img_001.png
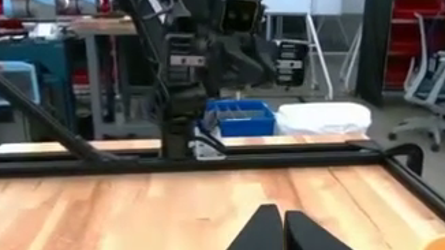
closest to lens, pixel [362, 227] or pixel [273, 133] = pixel [362, 227]
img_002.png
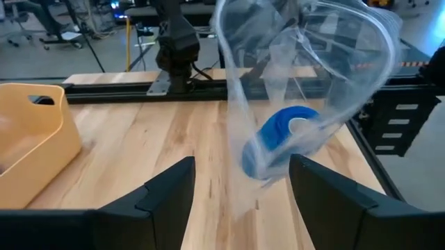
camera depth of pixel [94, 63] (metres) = 3.02
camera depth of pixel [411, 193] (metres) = 1.24
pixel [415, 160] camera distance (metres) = 1.43
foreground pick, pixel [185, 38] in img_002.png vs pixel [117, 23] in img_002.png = pixel [185, 38] in img_002.png
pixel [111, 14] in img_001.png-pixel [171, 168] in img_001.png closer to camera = pixel [171, 168] in img_001.png
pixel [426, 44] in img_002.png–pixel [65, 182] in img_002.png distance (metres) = 3.88
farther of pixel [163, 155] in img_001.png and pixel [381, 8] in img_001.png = pixel [381, 8] in img_001.png
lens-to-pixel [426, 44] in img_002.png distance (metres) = 2.80
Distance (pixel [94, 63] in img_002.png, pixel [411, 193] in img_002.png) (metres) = 3.54
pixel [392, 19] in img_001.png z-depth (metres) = 4.07
